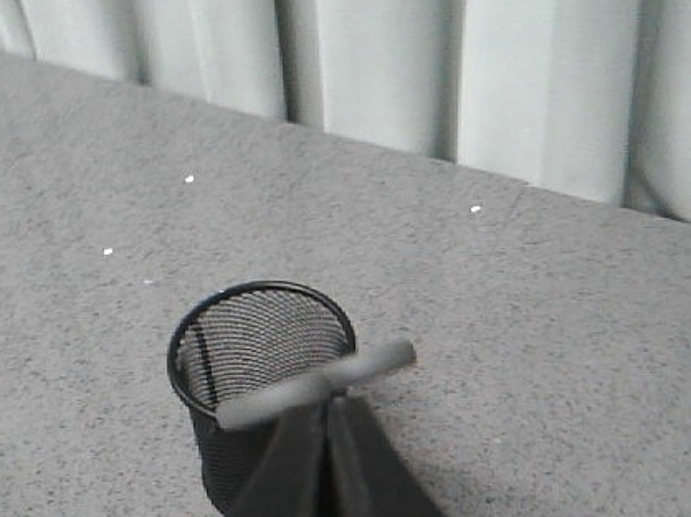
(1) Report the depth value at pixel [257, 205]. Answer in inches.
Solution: 24.2 inches
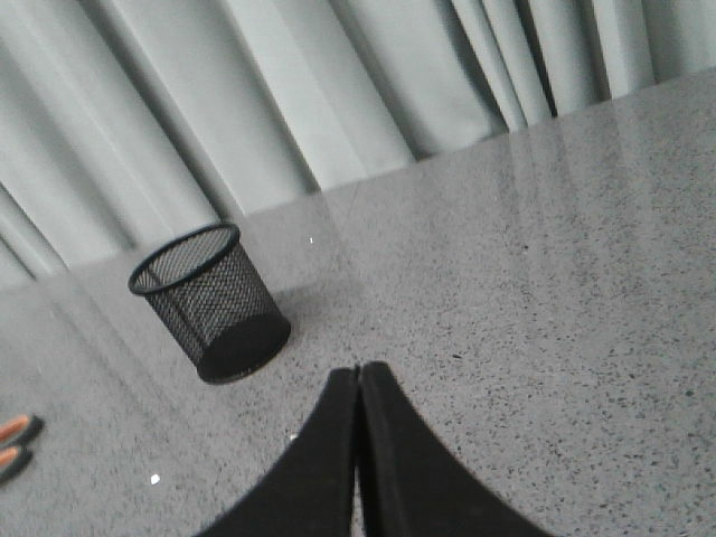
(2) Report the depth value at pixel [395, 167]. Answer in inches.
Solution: 27.0 inches
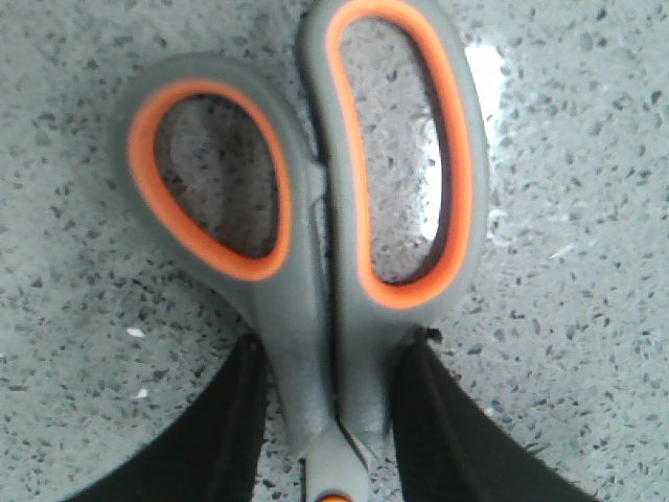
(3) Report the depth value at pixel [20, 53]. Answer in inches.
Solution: 4.4 inches
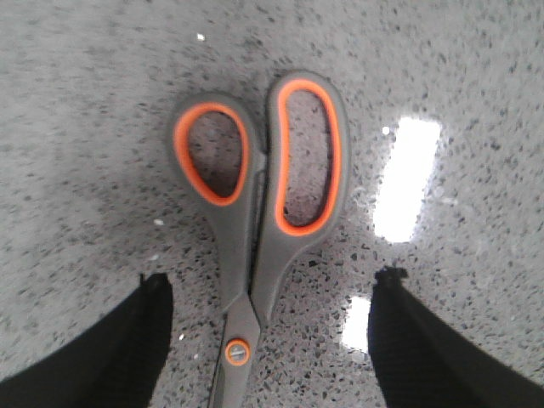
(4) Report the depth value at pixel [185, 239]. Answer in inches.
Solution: 7.4 inches
